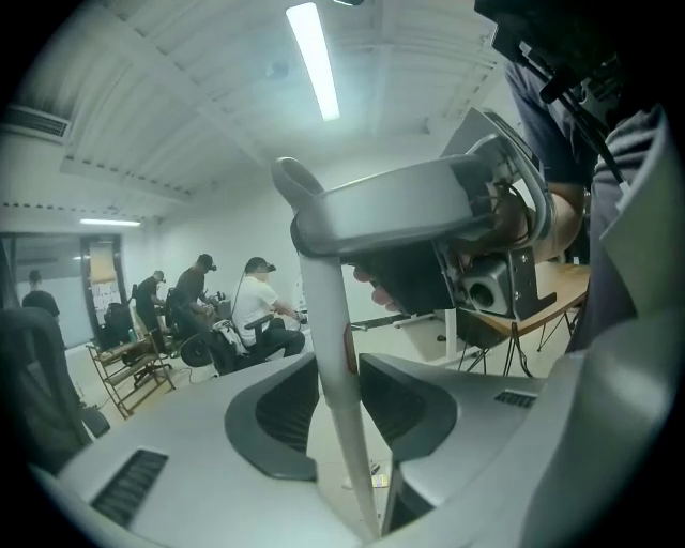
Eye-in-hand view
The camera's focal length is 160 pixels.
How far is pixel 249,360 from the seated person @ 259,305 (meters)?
0.45

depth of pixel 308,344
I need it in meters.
1.51

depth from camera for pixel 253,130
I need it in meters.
1.58

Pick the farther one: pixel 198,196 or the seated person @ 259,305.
pixel 198,196

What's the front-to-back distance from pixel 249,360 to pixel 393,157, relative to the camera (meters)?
0.92

